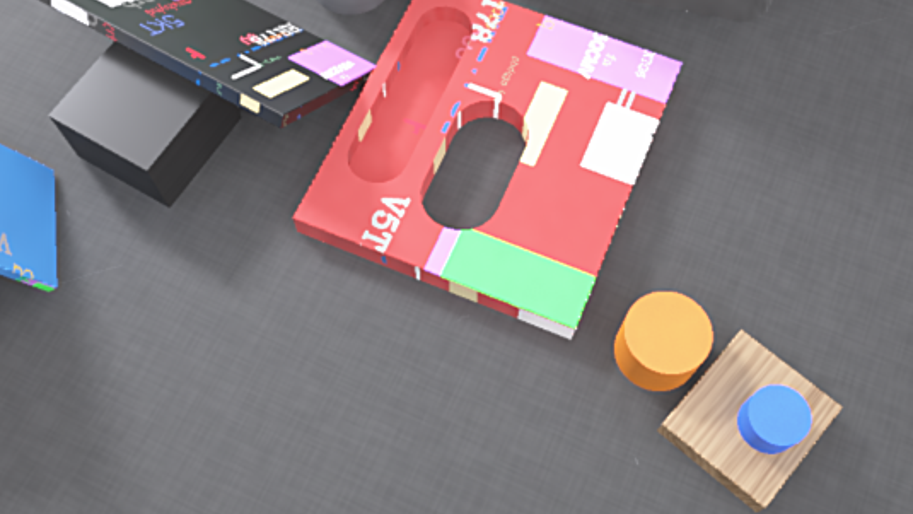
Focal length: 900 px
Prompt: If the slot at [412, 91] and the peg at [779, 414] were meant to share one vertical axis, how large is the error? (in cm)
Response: Around 24cm

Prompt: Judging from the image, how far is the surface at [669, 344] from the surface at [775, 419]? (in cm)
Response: Around 6cm

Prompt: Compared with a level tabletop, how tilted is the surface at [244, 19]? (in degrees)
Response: Around 34 deg

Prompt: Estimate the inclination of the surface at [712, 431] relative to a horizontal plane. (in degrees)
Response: Around 0 deg

